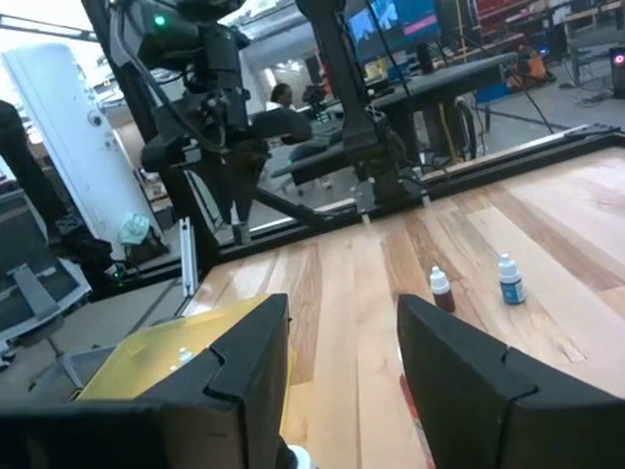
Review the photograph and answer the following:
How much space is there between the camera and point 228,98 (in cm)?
41.6

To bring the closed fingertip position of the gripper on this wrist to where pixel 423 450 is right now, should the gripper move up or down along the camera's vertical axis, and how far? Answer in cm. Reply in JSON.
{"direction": "down", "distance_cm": 12.9}

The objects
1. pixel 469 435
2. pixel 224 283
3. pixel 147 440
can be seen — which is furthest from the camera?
pixel 224 283

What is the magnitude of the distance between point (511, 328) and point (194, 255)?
509mm

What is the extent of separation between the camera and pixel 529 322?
15.11 inches

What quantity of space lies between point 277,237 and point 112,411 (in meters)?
0.748

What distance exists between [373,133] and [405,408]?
18.34 inches

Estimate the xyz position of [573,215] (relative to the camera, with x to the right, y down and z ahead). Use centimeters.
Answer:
(33.2, -2.4, 54.3)

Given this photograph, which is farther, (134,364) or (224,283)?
(224,283)

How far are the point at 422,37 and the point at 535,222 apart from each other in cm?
97.5

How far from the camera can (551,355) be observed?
1.113 feet

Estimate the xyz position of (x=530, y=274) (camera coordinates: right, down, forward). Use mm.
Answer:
(233, 43, 455)

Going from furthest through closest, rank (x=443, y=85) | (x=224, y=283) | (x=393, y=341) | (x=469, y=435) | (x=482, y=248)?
(x=443, y=85) > (x=224, y=283) > (x=482, y=248) > (x=393, y=341) > (x=469, y=435)

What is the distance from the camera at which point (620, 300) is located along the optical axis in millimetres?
375

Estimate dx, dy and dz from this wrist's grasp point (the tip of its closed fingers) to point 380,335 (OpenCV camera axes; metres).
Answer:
(0.061, 0.083, 0.320)

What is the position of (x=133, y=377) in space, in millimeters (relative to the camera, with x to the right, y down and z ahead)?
(-193, 153, 445)

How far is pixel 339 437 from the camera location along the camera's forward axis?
1.054ft

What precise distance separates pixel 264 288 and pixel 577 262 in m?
0.397

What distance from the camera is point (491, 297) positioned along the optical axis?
43.4 cm

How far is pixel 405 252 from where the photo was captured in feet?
1.967

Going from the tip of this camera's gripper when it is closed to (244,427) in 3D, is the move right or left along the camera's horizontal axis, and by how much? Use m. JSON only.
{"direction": "left", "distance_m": 0.017}

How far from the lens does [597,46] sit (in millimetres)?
3720

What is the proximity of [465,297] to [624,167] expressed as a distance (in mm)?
385

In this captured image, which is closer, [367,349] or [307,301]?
[367,349]

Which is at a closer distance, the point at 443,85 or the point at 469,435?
the point at 469,435

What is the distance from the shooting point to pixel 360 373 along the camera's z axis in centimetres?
38.4

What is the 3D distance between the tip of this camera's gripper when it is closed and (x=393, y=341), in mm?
325
